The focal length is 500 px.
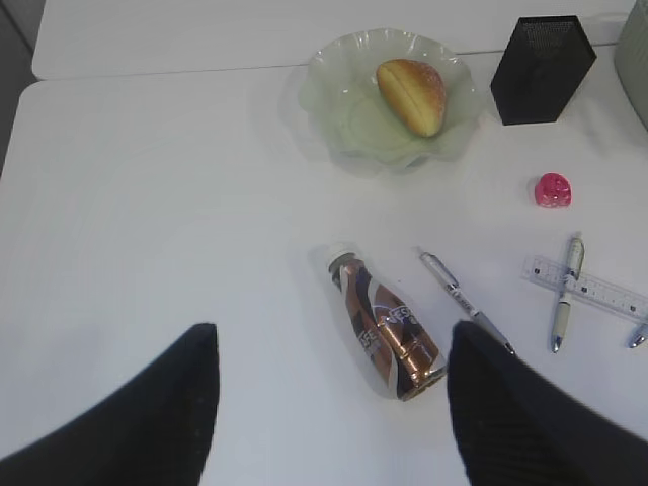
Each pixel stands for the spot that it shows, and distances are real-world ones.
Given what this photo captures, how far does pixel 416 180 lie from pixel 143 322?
0.344 meters

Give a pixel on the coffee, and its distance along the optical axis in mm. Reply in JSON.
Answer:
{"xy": [385, 324], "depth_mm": 455}

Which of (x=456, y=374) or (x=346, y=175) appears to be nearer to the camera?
(x=456, y=374)

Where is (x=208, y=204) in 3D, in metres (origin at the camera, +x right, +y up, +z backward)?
(-0.135, 0.027, -0.579)

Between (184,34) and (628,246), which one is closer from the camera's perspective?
(628,246)

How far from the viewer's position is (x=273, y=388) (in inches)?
18.88

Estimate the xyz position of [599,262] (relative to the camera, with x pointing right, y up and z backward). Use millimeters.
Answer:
(301, -39, -549)

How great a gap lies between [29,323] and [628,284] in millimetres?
624

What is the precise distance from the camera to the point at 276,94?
66.3cm

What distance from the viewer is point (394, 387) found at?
44.8cm

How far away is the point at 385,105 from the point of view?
2.128 ft

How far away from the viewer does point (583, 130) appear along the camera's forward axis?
64.1 centimetres

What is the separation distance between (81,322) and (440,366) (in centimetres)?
35.7

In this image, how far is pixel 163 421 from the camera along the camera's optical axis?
0.274ft

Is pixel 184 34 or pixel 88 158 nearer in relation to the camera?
pixel 88 158

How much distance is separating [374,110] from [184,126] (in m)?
0.243

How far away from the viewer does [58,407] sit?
1.540ft

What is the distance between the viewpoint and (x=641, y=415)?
0.472 m
